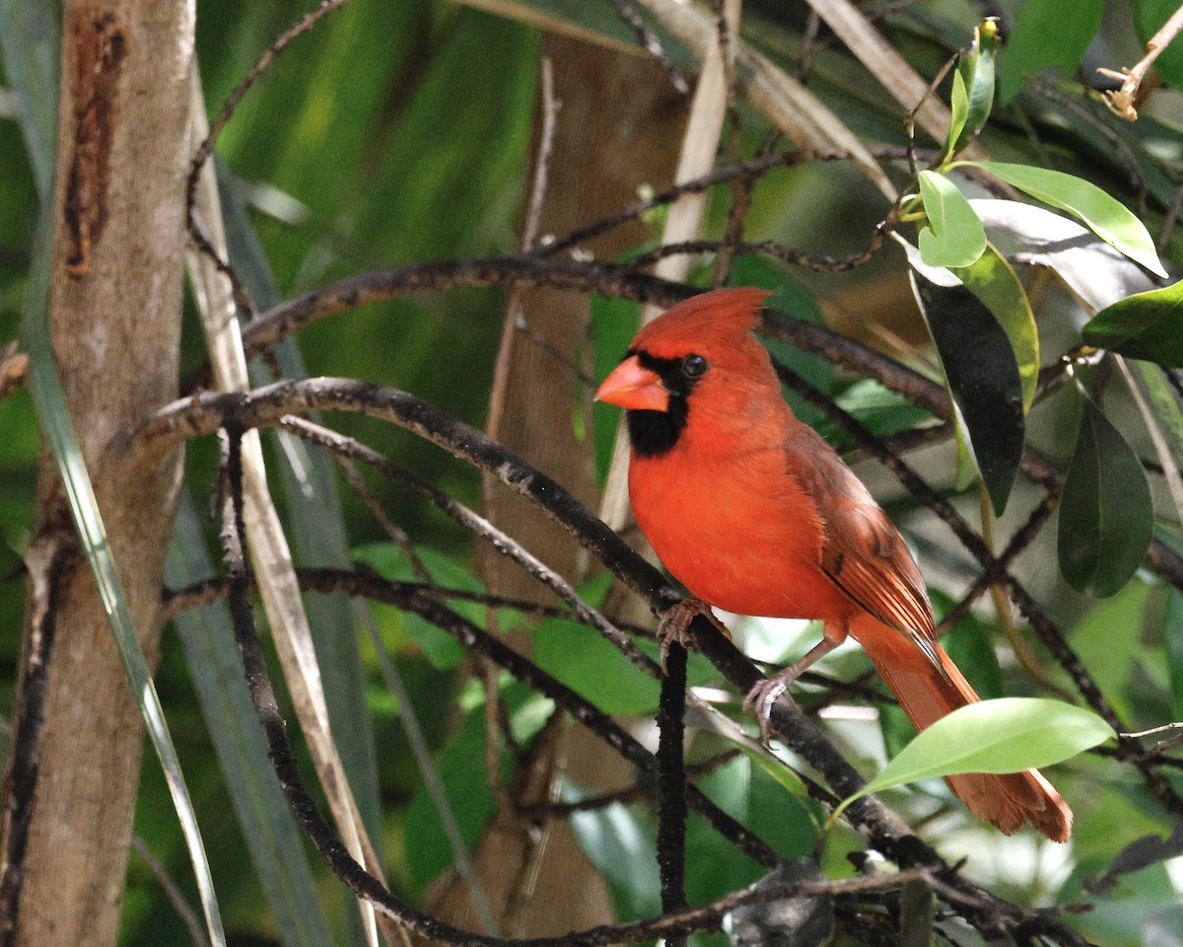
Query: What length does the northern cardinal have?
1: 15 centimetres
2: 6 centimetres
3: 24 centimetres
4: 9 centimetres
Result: 3
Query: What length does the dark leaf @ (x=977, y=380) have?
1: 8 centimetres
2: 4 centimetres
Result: 1
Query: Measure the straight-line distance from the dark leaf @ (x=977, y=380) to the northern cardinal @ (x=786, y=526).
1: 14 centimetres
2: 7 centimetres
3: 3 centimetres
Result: 1
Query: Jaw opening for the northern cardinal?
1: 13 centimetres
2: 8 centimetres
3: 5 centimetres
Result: 2
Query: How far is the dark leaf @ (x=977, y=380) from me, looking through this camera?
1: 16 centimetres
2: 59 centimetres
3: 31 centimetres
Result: 2
